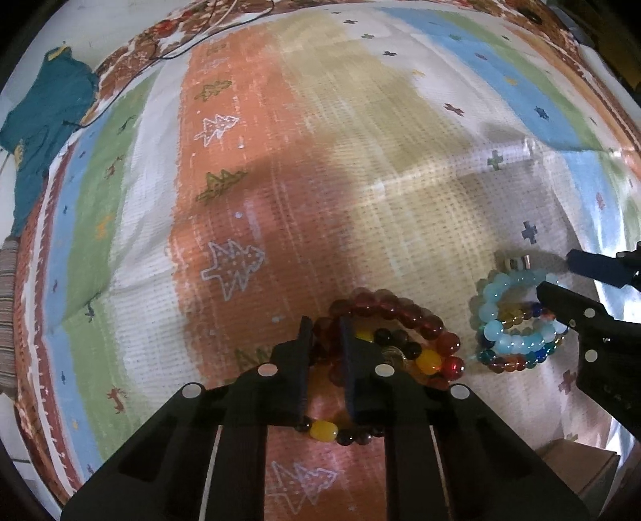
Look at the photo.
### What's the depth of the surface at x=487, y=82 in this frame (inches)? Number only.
6.4

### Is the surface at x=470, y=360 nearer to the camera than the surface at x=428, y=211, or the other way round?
surface at x=470, y=360

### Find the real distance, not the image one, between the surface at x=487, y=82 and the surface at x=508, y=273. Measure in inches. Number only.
8.3

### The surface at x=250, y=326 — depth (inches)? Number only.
5.0

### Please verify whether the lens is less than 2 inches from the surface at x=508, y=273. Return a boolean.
False

